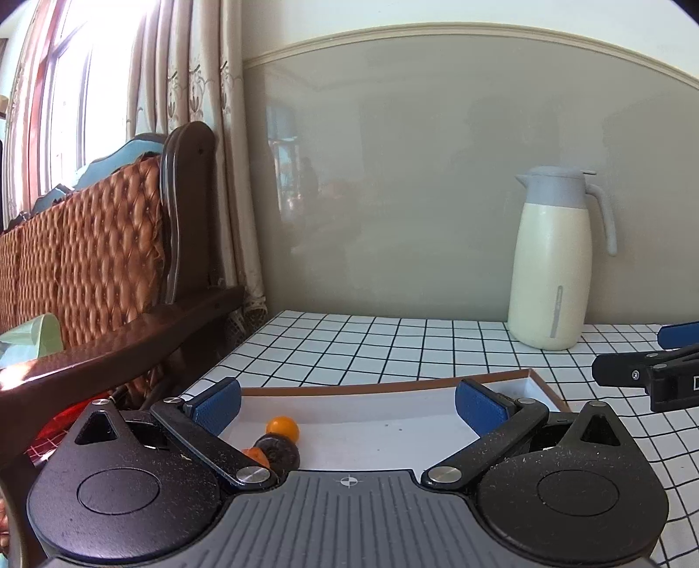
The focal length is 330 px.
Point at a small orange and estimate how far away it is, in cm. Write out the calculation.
Location: (282, 424)
Edge pixels: (268, 421), (299, 433)
Apparent size = sqrt((299 - 268)^2 + (433 - 421)^2) = 33 px
Actual size ≈ 3.1 cm
Distance = focal length * actual size / apparent size = 330 * 3.1 / 33 = 31.0 cm
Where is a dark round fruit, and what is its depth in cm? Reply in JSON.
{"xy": [280, 450], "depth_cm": 25.2}
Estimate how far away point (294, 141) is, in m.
0.587
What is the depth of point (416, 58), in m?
0.472
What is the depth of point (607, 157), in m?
0.421
